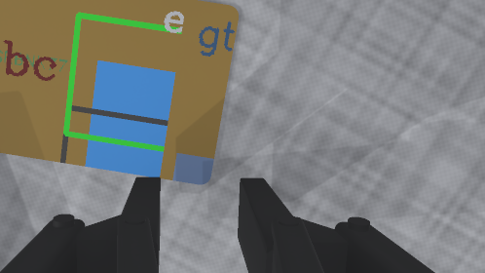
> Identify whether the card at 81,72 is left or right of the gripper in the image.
left
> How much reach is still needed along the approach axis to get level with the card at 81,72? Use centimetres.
1.0 centimetres
